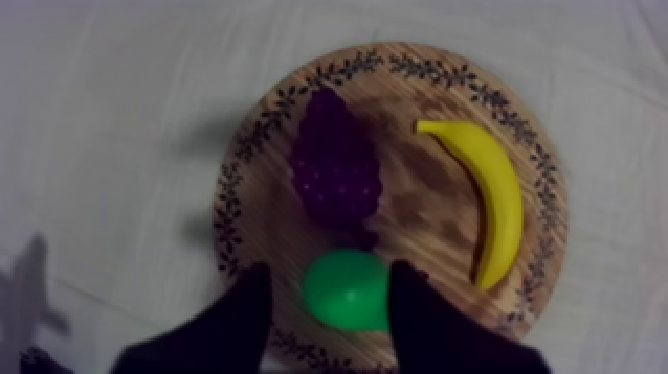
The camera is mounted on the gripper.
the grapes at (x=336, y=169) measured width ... 0.061 m
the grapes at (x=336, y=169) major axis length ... 0.116 m
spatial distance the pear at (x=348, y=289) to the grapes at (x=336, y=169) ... 0.082 m
